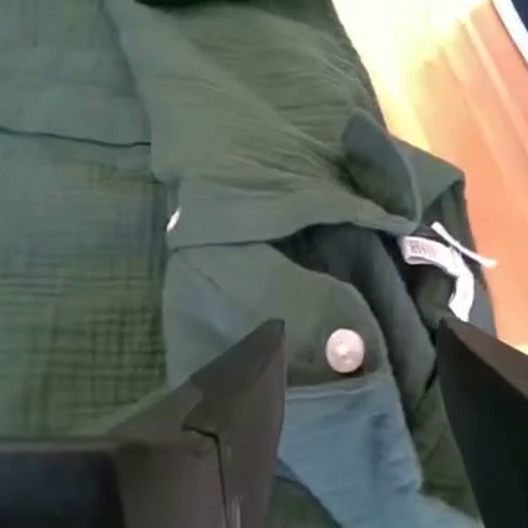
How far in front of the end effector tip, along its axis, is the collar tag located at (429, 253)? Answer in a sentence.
In the gripper's forward direction, the gap from the tips to the collar tag located at (429, 253) measures 9.6cm.
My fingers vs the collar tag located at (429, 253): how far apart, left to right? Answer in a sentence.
To be in line with the collar tag located at (429, 253), the fingertips should slide 3.5cm to the right.
